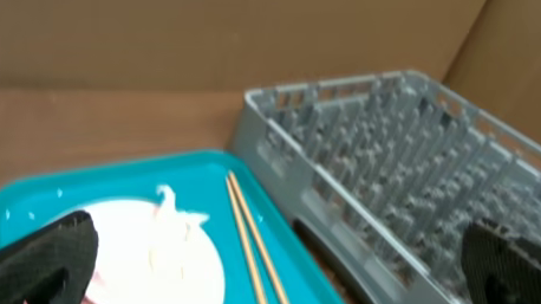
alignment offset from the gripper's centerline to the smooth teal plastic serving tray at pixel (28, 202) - Left by 269 mm, then down by 209 mm.
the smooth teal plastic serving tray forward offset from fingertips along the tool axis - 242 mm.
